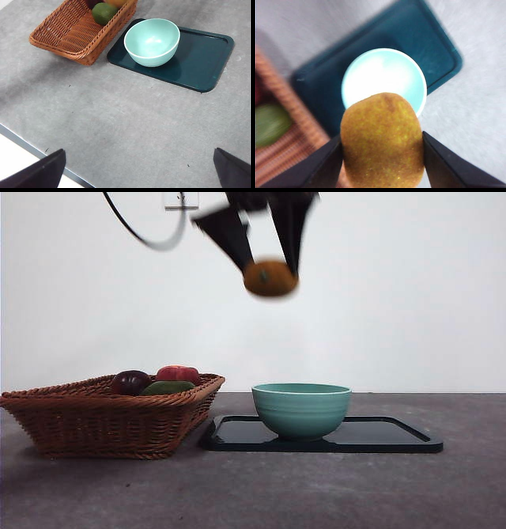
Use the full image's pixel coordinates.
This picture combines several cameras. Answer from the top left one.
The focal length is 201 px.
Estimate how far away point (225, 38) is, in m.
0.460
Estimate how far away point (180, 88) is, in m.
0.423
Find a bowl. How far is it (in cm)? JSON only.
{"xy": [152, 41], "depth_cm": 48.2}
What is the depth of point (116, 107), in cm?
42.6
